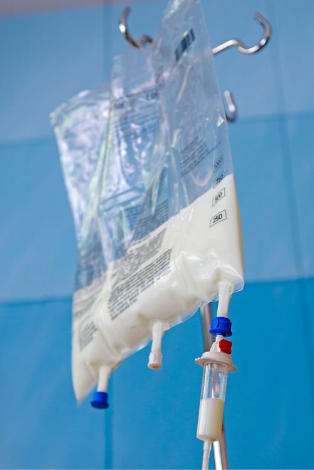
Q1. Guess how far the point at (313, 261) is from the lens.
A1. I'd estimate 119.0 centimetres.

Q2. How far do you reckon the barcode label near (184, 44) is from the white plastic connector near (156, 346)?
A2. Roughly 30.4 centimetres.

Q3. Please report the distance between the lens and the point at (148, 223).
A3. It's roughly 85.8 centimetres from the lens.

